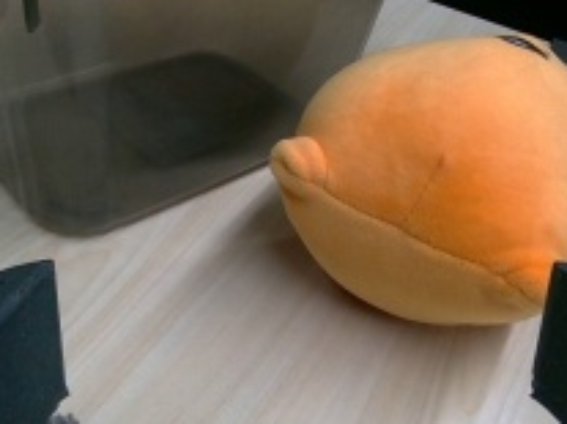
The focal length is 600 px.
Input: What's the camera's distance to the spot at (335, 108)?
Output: 22.8cm.
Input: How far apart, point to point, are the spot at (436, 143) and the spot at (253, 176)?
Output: 13.8cm.
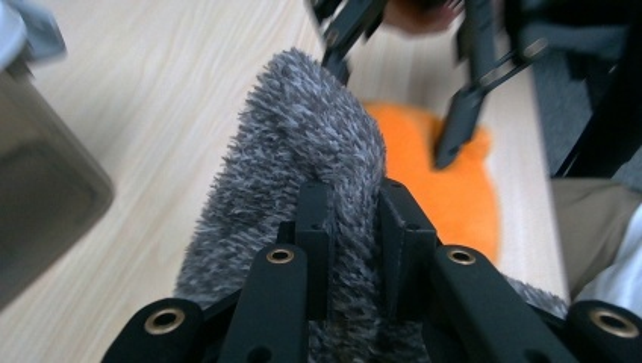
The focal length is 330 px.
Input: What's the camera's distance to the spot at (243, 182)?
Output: 9.4cm.
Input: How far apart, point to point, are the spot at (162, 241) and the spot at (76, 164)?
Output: 7.1cm.
